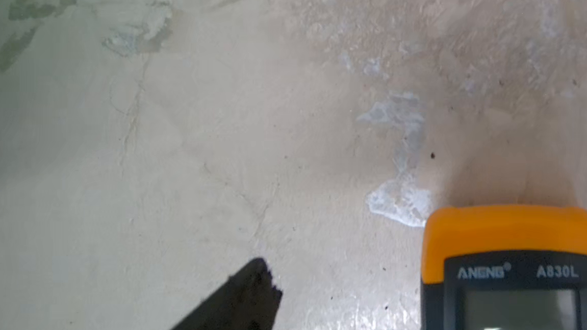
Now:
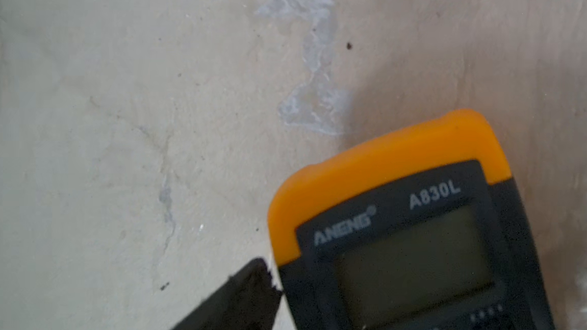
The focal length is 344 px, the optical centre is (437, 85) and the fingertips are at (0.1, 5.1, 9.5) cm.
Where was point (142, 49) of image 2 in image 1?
[258, 131]
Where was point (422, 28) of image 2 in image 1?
[493, 150]
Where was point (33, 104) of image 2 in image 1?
[153, 161]
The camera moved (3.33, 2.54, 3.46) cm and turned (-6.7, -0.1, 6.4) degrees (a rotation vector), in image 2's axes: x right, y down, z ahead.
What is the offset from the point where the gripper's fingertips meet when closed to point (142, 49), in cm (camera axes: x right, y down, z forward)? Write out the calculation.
Match in image 1: (258, 131)
Lens distortion: small
Corrected for the turn = (258, 131) rotated by (6.7, 0.1, -6.4) degrees = (265, 110)
Shift in x = 265 − 142 = 123 px
Pixels from centre = 265 − 437 = -172 px
Depth = (focal length × move right − pixels from centre × move ahead) ÷ shift = (344 × 3.33 − (-172) × 3.46) ÷ 123 = (1145.52 − (-595.12)) ÷ 123 = 1740.64 ÷ 123 = 14.2 cm
Right of the camera = (x − centre x) × depth ÷ focal length = (142 − 437) × 14.2 ÷ 344 = -12.2 cm
Down from the camera = (y − centre y) × depth ÷ focal length = (49 − 85) × 14.2 ÷ 344 = -1.5 cm
From the fingertips = (right, down, depth) − fingertips = (-12.2, -1.5, 14.2) − (0.1, 5.1, 9.5) = (-12.3, -6.6, 4.7) cm
Between the fingers? no
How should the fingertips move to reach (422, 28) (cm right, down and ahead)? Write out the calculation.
Match in image 1: (493, 150)
Lens distortion: small
Corrected for the turn = (493, 150) rotated by (6.7, 0.1, -6.4) degrees = (497, 103)
Shift in x = 497 − 422 = 75 px
Pixels from centre = 497 − 437 = 60 px
Depth = (focal length × move right − pixels from centre × move ahead) ÷ shift = (344 × 3.33 − 60 × 3.46) ÷ 75 = (1145.52 − 207.6) ÷ 75 = 937.92 ÷ 75 = 12.5 cm
Right of the camera = (x − centre x) × depth ÷ focal length = (422 − 437) × 12.5 ÷ 344 = -0.5 cm
Down from the camera = (y − centre y) × depth ÷ focal length = (28 − 85) × 12.5 ÷ 344 = -2.1 cm
From the fingertips = (right, down, depth) − fingertips = (-0.5, -2.1, 12.5) − (0.1, 5.1, 9.5) = (-0.6, -7.2, 3.0) cm
Between the fingers? no
